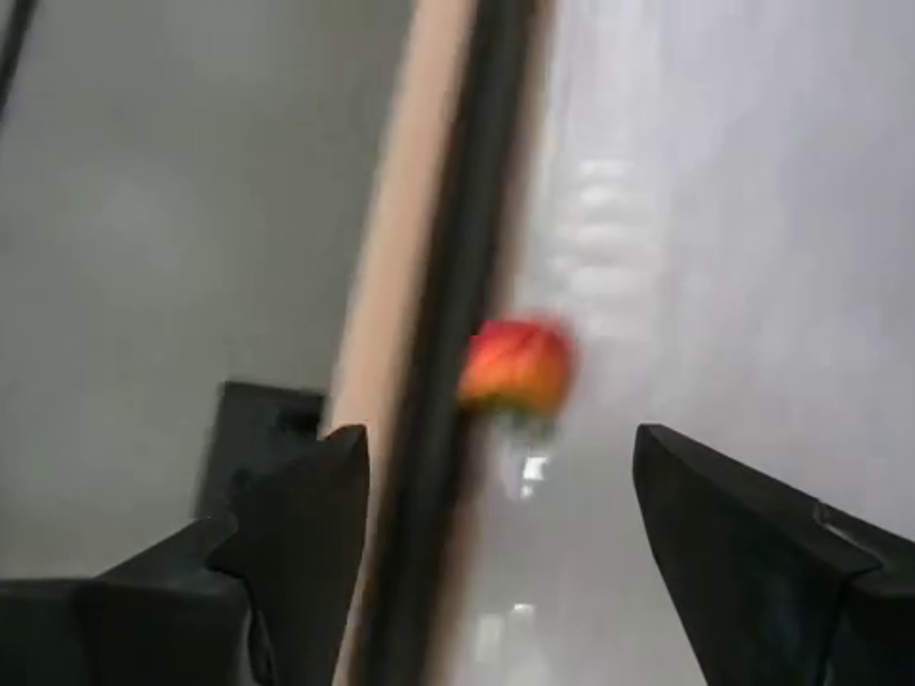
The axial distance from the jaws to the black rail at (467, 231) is 3.5in.
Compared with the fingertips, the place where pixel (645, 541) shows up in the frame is lower.
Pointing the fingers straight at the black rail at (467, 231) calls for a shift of 0.1in to the left and 1.0in up.
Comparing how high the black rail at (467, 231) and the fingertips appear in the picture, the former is higher.
